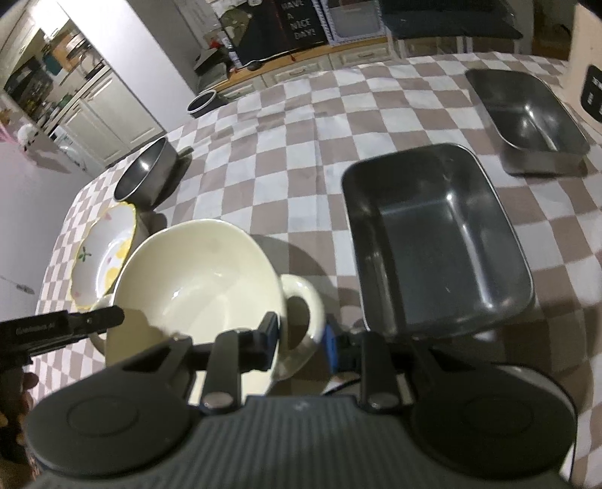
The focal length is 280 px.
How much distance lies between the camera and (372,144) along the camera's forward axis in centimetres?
25.6

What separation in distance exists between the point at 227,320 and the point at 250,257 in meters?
0.051

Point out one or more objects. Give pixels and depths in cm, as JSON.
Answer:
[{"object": "large steel rectangular pan", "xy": [433, 240], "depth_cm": 19.4}]

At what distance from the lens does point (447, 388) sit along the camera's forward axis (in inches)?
2.17

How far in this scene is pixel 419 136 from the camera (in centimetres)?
24.2

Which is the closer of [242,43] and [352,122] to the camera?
[352,122]

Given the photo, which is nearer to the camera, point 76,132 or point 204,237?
point 204,237

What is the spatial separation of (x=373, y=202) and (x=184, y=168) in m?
0.271

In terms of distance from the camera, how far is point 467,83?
201 millimetres

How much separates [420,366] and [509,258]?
122 millimetres

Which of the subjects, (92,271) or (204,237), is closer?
(204,237)

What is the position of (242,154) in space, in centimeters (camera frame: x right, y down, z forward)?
(-7.1, -12.1, 31.7)

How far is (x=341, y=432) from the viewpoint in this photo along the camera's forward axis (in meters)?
0.046

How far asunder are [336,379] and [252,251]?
10.1 cm

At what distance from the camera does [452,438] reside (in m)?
0.039

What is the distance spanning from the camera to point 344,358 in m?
0.090

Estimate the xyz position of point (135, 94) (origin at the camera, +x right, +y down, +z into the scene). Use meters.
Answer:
(-1.229, -1.195, 1.559)

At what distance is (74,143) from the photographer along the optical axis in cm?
185.1
